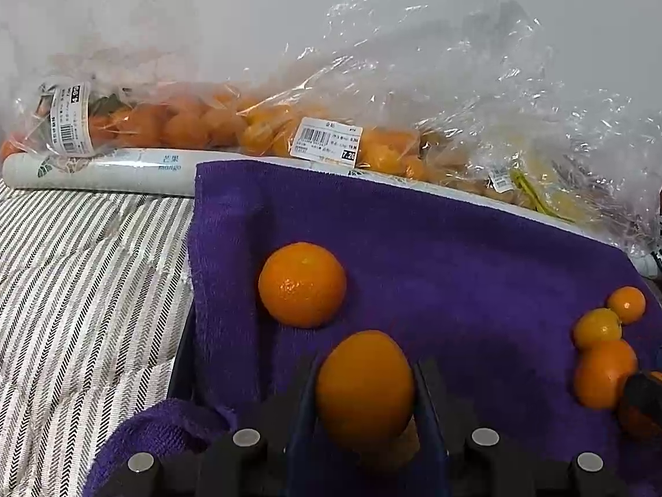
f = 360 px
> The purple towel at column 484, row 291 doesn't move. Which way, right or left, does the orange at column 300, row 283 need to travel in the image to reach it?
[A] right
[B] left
[A]
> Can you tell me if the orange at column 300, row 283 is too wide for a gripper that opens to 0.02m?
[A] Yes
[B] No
[A]
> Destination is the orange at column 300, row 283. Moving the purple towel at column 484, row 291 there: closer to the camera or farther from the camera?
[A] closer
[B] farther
[A]
